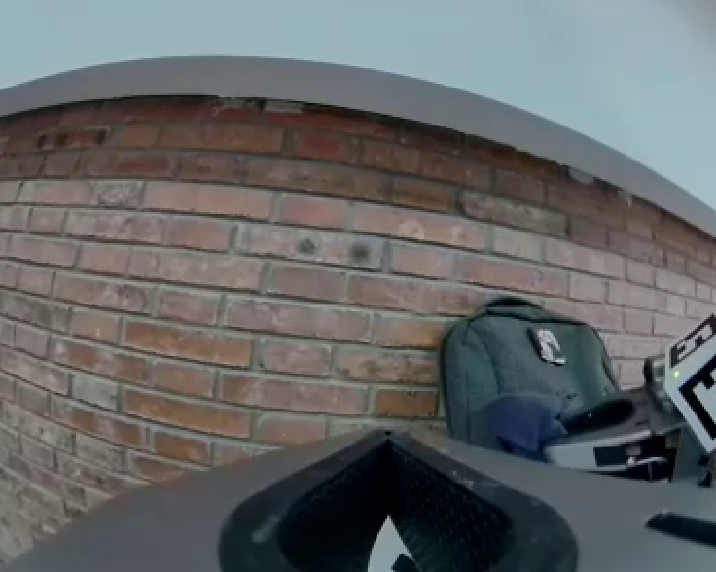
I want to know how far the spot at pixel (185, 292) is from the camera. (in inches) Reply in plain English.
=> The distance between the camera and the spot at pixel (185, 292) comes out to 17.1 inches.
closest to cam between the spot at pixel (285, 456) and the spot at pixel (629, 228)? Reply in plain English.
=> Between the spot at pixel (285, 456) and the spot at pixel (629, 228), the lens is nearest to the spot at pixel (285, 456).
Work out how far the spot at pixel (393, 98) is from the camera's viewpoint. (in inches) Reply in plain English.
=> The camera sees the spot at pixel (393, 98) at a depth of 15.3 inches.
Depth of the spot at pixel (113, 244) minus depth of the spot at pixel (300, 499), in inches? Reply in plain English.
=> From the camera, the spot at pixel (113, 244) is more distant than the spot at pixel (300, 499) by 14.4 inches.
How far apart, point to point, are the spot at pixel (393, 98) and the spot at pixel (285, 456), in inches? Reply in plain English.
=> The straight-line distance between the spot at pixel (393, 98) and the spot at pixel (285, 456) is 17.9 inches.
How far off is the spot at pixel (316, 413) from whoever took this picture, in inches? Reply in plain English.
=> From the viewpoint of this photo, the spot at pixel (316, 413) is 17.2 inches away.
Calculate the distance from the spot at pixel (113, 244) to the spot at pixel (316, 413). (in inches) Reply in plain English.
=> The distance separating the spot at pixel (113, 244) and the spot at pixel (316, 413) is roughly 17.7 inches.
